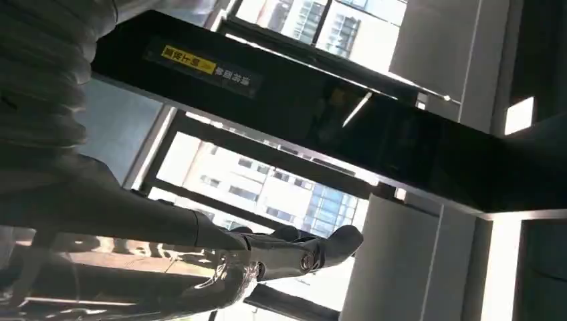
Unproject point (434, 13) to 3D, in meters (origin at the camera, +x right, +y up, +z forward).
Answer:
(1.749, 1.738, 3.325)

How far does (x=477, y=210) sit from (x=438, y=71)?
311.1cm

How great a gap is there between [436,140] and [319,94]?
232mm

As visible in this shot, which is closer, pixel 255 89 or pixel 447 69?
pixel 255 89

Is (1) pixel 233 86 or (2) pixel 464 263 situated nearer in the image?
(1) pixel 233 86

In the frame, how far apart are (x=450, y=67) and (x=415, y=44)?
450 mm

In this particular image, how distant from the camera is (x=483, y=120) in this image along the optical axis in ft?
9.508

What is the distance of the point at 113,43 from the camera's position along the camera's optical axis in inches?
19.73

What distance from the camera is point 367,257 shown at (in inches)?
99.13

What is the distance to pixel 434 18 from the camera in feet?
10.830

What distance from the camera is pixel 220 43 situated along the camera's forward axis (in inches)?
20.54

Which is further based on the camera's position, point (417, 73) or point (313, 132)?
point (417, 73)

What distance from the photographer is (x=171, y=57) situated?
1.663 ft

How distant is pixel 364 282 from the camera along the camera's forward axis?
8.057 ft

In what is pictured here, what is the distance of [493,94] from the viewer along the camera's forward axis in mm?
2982

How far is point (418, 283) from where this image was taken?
2.486m

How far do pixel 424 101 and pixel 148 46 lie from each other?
3128mm

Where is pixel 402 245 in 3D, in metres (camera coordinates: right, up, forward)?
(1.057, -0.735, 2.567)

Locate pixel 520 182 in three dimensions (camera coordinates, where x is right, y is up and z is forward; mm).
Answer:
(395, -33, 479)

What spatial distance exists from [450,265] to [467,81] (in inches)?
74.36

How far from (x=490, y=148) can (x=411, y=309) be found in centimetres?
237.0
